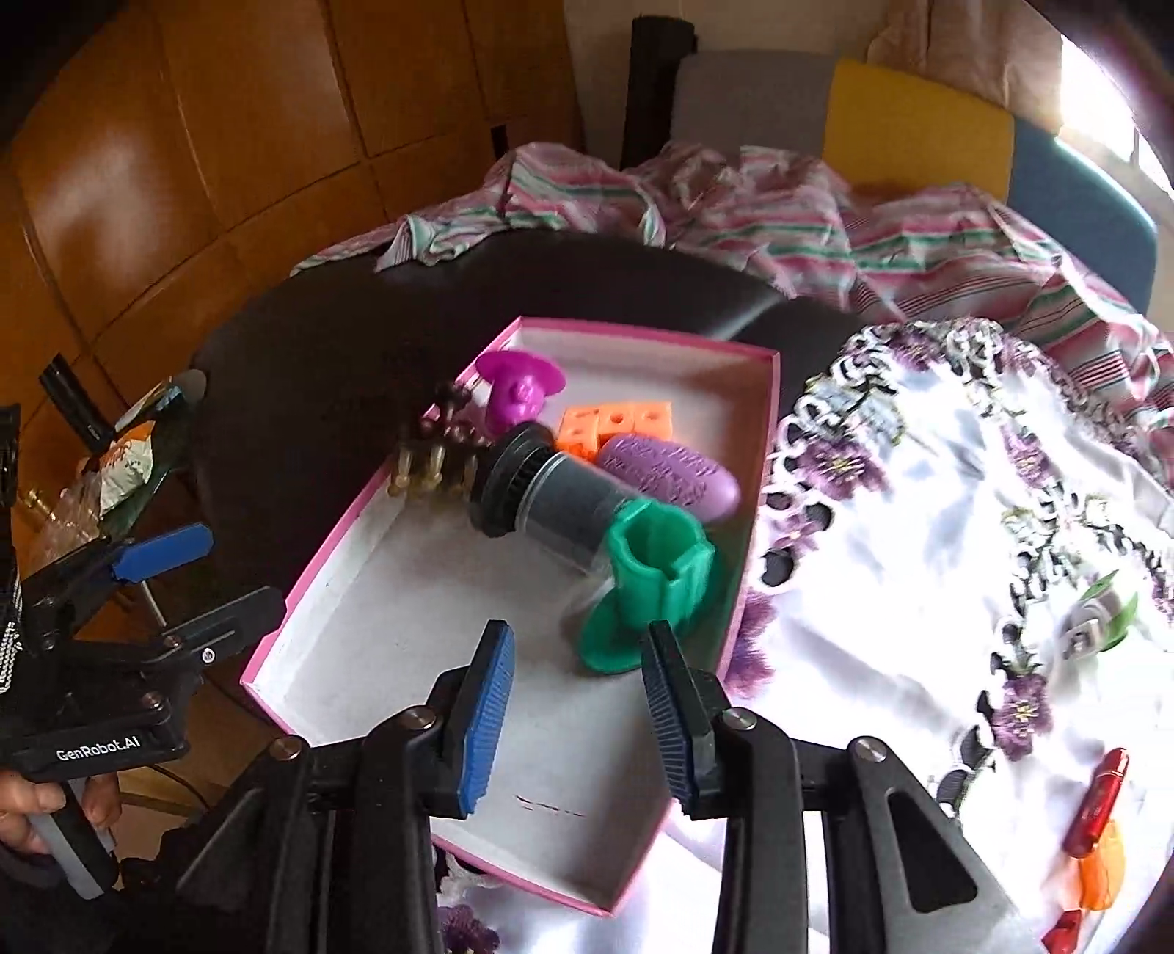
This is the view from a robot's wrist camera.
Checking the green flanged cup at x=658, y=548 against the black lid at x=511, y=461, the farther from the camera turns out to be the black lid.
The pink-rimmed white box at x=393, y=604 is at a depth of 21 cm.
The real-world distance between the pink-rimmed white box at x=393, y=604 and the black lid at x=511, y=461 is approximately 10 cm.
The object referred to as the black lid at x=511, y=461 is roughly 5 cm long.
